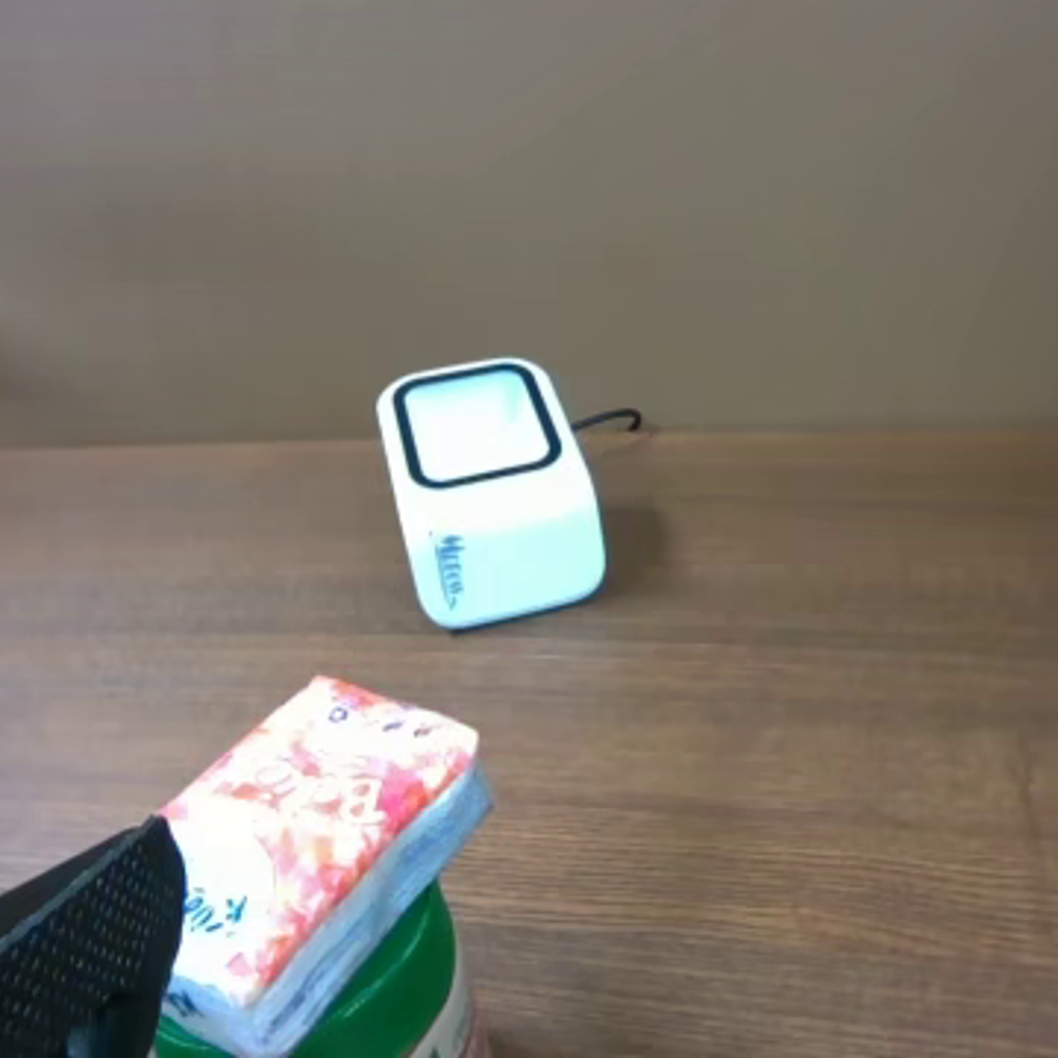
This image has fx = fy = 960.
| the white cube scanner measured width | 0.089 m |
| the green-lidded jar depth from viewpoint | 0.188 m |
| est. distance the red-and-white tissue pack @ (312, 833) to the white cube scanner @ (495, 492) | 0.255 m |
